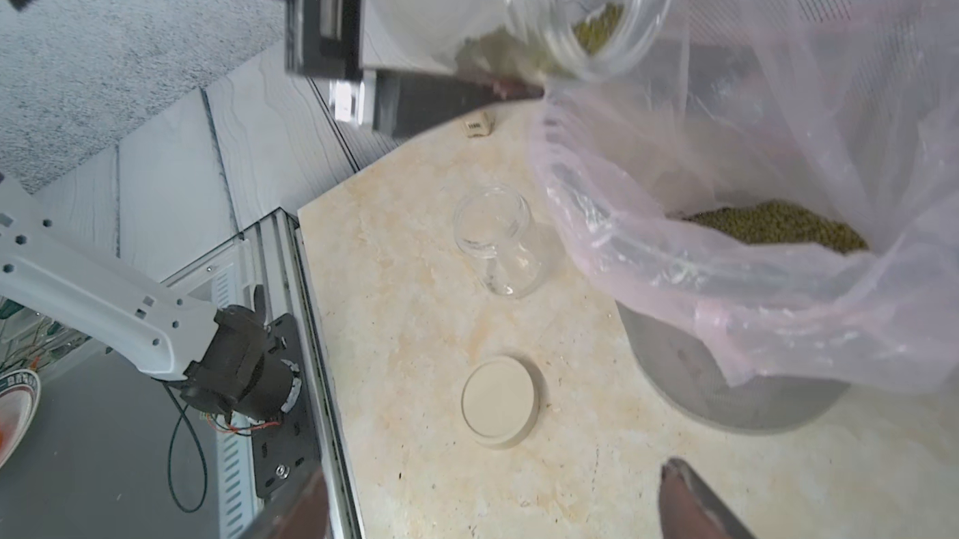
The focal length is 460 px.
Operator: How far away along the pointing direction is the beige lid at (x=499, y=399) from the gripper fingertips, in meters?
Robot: It's 0.257 m.
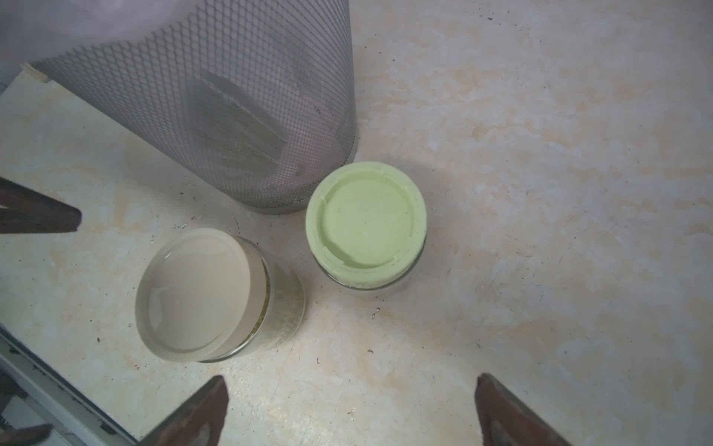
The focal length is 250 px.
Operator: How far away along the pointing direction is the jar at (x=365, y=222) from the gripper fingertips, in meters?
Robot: It's 0.084 m.
